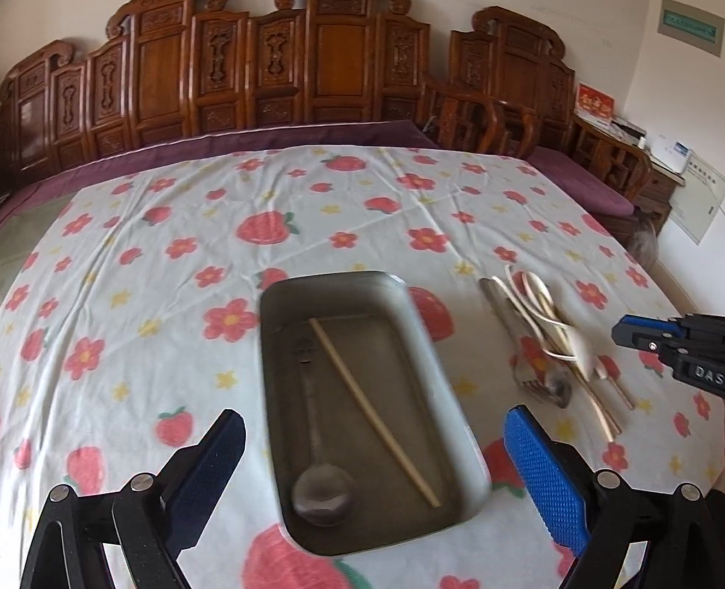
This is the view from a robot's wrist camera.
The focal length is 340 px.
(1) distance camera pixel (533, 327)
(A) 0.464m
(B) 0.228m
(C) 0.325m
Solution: C
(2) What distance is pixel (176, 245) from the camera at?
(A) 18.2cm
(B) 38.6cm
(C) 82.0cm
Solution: B
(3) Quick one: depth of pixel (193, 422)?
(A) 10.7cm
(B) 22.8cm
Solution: B
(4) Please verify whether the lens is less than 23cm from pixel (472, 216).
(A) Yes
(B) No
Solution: B
